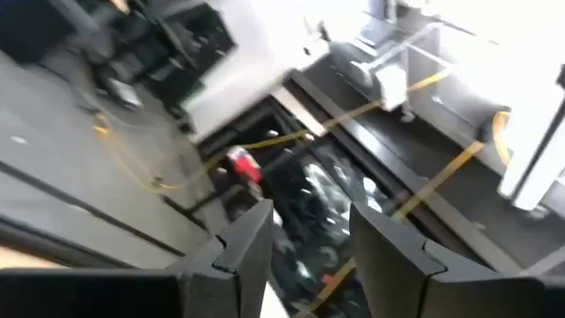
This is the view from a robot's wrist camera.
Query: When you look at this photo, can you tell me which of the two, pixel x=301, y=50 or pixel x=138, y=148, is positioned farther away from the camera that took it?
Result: pixel x=301, y=50
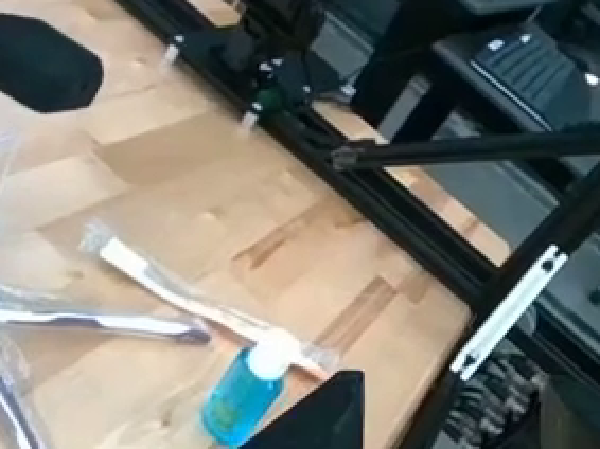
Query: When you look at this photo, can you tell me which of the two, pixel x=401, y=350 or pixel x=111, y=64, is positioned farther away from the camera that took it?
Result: pixel x=111, y=64
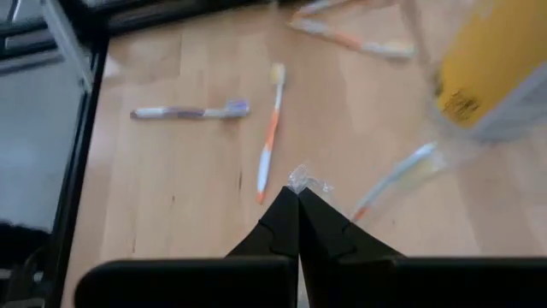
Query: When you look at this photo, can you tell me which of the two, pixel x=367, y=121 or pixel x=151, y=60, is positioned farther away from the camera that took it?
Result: pixel x=151, y=60
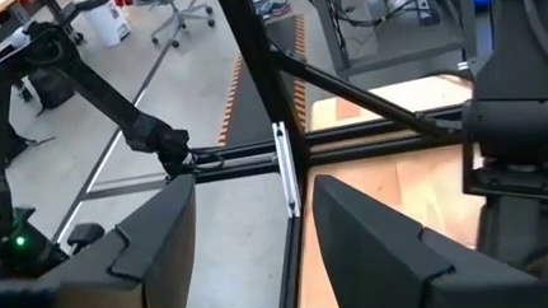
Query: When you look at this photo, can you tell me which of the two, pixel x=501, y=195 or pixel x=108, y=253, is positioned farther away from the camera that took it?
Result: pixel x=501, y=195
